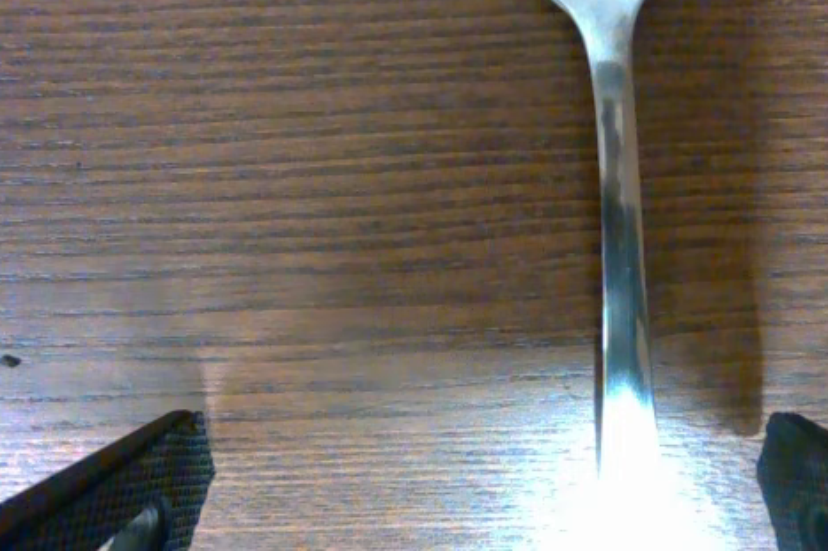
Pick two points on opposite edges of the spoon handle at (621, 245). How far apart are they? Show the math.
Physical size ≈ 7.8 cm
Edges: (614, 31), (629, 485)
Size in pixels = sqrt((629 - 614)^2 + (485 - 31)^2) = 454 px
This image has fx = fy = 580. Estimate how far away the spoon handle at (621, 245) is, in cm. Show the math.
Depth = focal length * physical size / size in pixels = 580 * 7.8 / 454 = 10.0 cm
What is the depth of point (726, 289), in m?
0.10
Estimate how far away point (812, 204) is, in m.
0.10
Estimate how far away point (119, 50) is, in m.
0.09
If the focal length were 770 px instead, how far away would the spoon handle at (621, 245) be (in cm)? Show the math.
Depth = focal length * physical size / size in pixels = 770 * 7.8 / 454 = 13.2 cm
